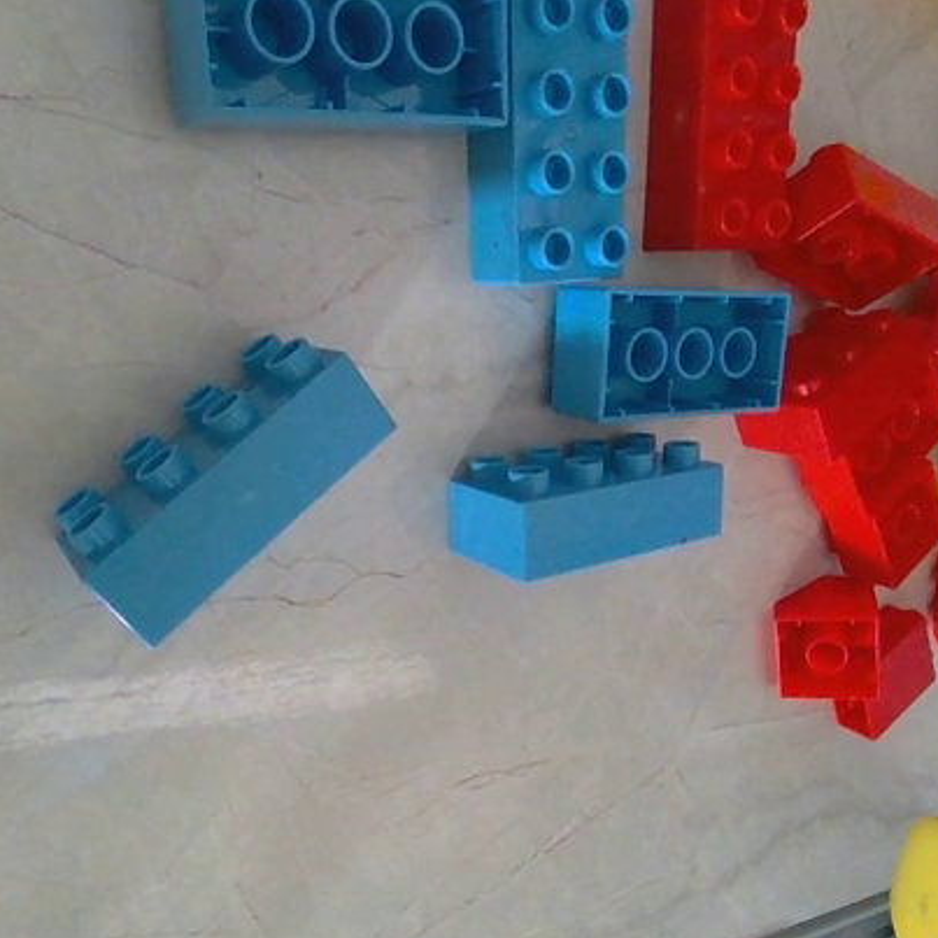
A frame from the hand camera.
**Question:** To shift the view from the red lego at (727, 77) toward the blue brick at (203, 496), should the camera pan left or right?
**Answer:** left

**Question:** Which piece, right or left, would the blue brick at (203, 496) land in if the picture were sliced top to bottom at a point between the red lego at (727, 77) and the blue brick at (203, 496)?
**Answer:** left

